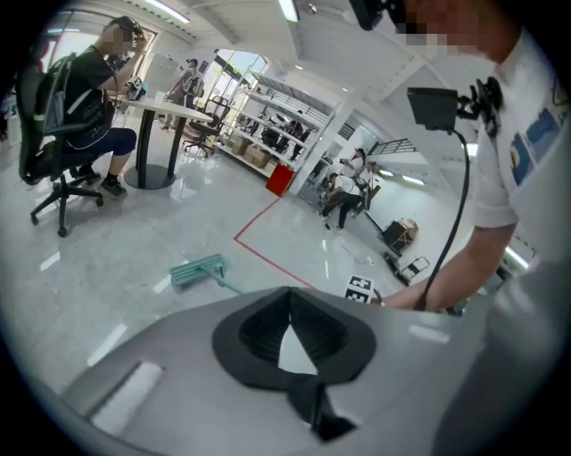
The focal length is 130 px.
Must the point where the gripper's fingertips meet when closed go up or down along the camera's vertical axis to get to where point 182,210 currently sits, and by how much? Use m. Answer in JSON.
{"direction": "up", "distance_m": 0.179}

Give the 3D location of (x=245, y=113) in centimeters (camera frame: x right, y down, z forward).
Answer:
(-68.7, -190.0, 181.9)

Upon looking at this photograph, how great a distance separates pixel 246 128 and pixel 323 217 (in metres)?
2.324

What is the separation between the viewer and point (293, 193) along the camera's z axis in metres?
2.590

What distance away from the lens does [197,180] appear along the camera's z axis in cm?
130.6

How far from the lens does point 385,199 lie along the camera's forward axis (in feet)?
13.457

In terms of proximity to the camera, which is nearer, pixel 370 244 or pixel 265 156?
pixel 265 156

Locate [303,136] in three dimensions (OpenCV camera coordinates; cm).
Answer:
(29.8, -157.2, 209.2)

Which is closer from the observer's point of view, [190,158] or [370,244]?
[190,158]

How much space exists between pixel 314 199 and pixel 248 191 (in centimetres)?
142.3

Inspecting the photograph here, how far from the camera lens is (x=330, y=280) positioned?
4.153ft

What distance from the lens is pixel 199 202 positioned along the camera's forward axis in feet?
3.579

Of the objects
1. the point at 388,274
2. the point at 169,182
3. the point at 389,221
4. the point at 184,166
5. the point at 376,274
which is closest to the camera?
the point at 169,182

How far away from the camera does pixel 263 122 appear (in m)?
1.844

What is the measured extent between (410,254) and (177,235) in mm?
4321

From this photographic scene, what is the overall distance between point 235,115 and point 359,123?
3.817 m

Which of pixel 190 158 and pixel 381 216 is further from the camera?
pixel 381 216

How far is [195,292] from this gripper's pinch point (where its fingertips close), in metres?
0.750

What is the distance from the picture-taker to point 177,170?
1.222 metres

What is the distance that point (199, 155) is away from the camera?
5.845 ft

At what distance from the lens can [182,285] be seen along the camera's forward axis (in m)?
0.574

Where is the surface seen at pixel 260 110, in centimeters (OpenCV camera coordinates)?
(-57.4, -249.5, 234.8)

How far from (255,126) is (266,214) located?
1928 millimetres

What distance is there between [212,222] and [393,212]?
4857 millimetres

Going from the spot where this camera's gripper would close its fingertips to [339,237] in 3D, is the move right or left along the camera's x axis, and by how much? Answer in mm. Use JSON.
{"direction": "right", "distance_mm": 894}

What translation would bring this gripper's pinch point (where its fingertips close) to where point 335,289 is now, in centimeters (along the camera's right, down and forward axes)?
(46.4, 57.1, 109.4)

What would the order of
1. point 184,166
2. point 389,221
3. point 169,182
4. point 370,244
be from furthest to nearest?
point 389,221 → point 370,244 → point 184,166 → point 169,182
